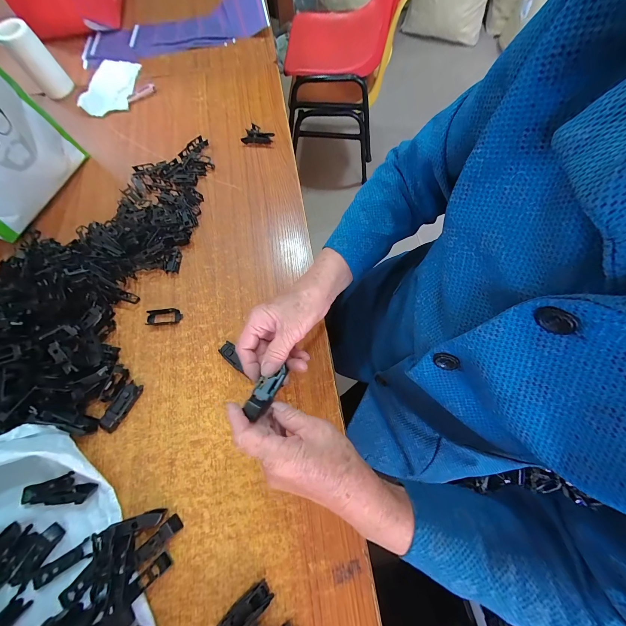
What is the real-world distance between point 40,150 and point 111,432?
45.3 centimetres

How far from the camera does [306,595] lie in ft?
0.947

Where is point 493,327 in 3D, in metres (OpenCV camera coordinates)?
(0.129, 0.010, 0.188)

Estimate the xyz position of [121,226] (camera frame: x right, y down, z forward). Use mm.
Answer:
(-308, -139, 423)

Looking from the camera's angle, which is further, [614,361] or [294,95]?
[294,95]

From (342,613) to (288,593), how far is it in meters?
0.061

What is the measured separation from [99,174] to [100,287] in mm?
272

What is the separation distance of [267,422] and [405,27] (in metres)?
1.790

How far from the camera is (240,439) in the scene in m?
0.227

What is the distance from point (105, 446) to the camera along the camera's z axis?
0.342 metres

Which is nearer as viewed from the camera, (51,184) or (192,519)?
(192,519)

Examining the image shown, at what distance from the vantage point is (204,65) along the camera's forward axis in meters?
0.581

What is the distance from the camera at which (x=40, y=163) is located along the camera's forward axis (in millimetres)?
422

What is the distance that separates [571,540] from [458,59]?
1.999 m

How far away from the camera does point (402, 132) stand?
156.5 centimetres

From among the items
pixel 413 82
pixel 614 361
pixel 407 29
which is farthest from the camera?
pixel 413 82

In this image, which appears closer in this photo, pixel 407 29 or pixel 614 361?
pixel 614 361

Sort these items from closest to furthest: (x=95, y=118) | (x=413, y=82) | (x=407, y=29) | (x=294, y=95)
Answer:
(x=95, y=118)
(x=294, y=95)
(x=407, y=29)
(x=413, y=82)

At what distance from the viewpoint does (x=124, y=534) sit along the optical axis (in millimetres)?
292

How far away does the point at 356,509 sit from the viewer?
0.211 m

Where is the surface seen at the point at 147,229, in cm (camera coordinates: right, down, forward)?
(-26.7, -13.5, 42.6)

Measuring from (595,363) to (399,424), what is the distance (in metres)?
0.275

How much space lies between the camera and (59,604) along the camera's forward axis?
0.930 ft
